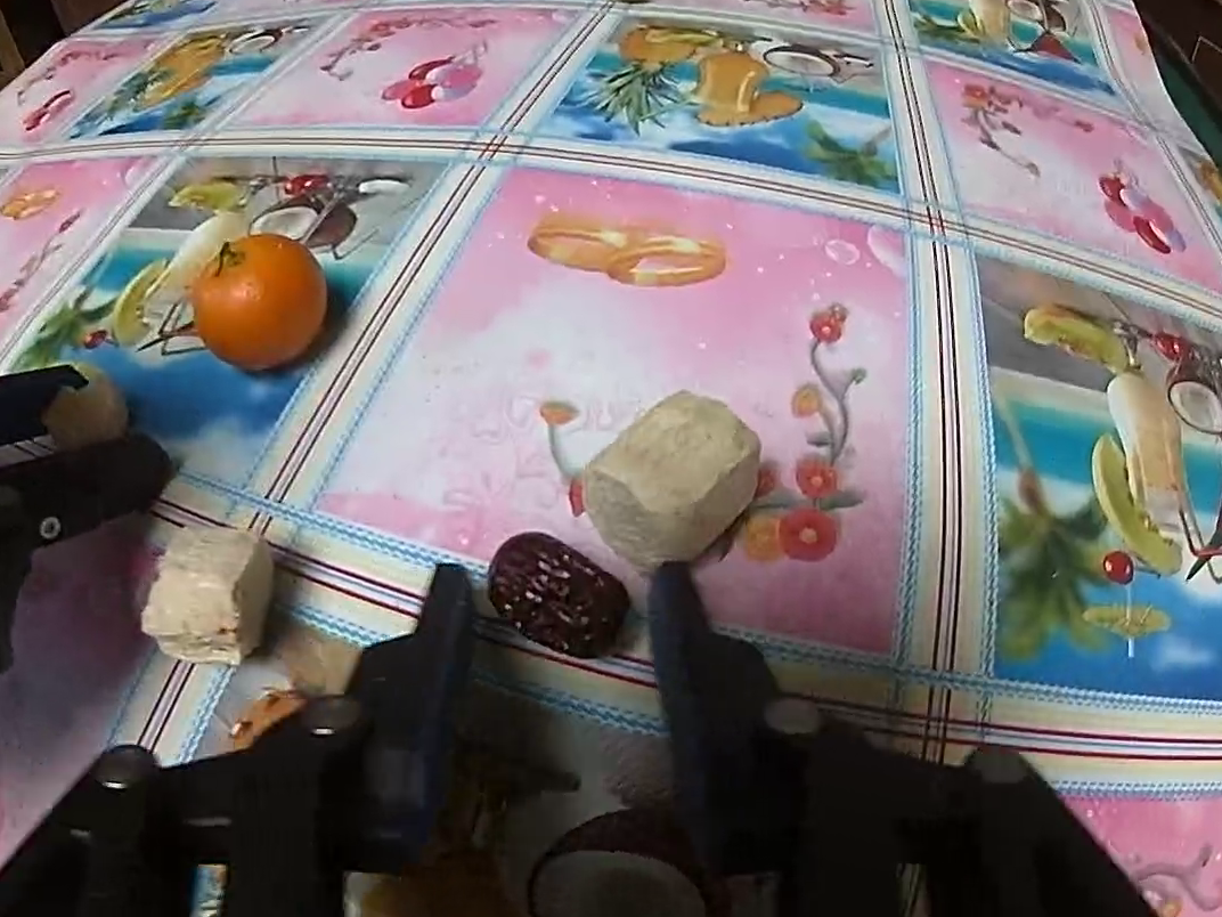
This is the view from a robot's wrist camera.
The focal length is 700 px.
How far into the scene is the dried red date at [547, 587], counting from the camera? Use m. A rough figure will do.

approximately 0.11 metres

